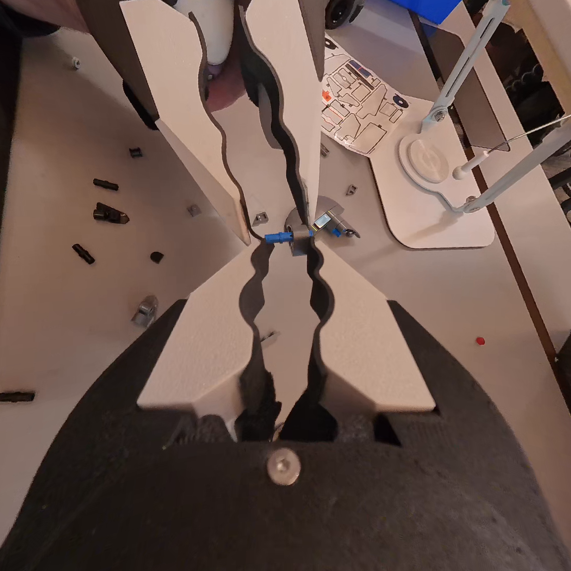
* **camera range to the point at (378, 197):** 31.6 centimeters.
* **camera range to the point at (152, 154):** 23.9 centimeters.
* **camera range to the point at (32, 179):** 20.3 centimeters.
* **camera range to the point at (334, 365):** 7.3 centimeters.
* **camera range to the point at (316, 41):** 11.9 centimeters.
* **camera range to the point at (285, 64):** 11.8 centimeters.
